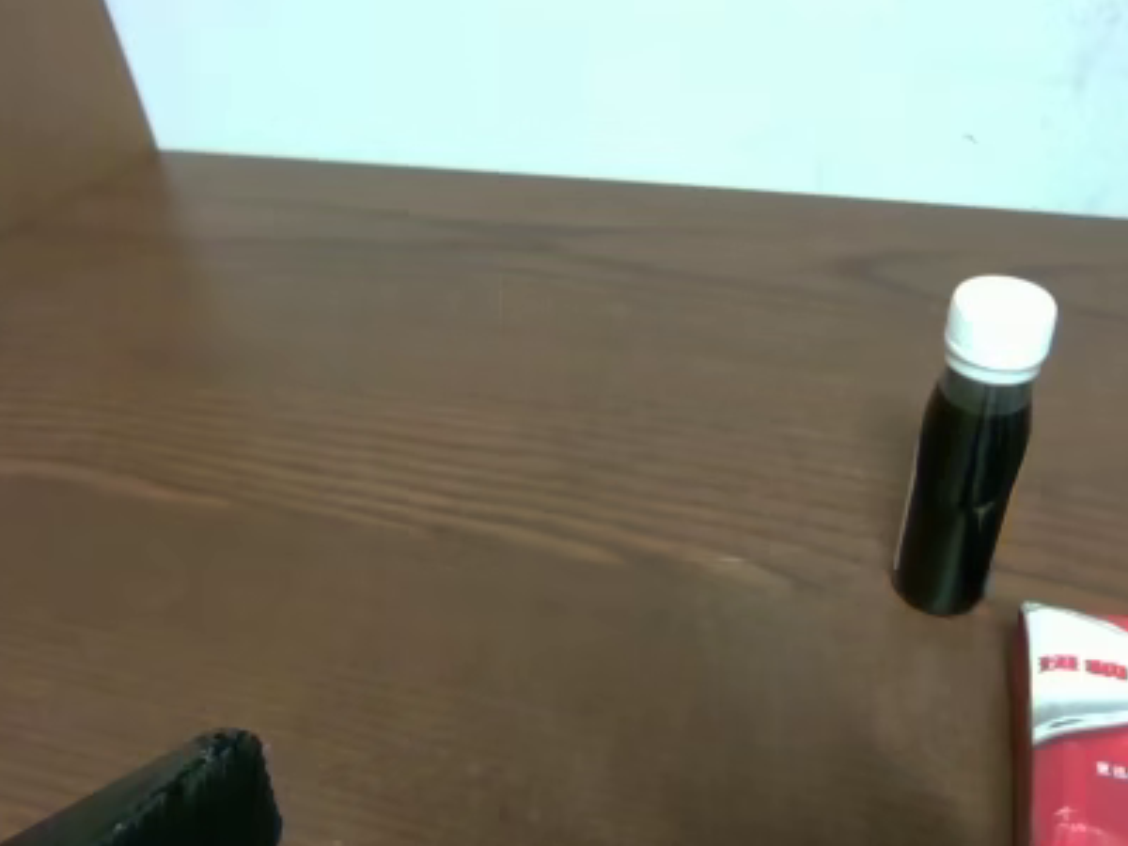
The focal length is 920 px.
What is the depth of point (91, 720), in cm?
28.5
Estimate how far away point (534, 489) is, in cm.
37.1
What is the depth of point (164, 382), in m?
0.44
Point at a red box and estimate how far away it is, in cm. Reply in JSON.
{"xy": [1115, 672], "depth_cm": 25.7}
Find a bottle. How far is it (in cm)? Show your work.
Position in the image: (1002, 308)
Opposite edges: (920, 433), (1021, 457)
Apparent size = √((1021 − 920)² + (457 − 433)²) = 104 px
Real size ≈ 3.1 cm
Distance = focal length × real size ÷ apparent size = 920 × 3.1 ÷ 104 = 27.4 cm
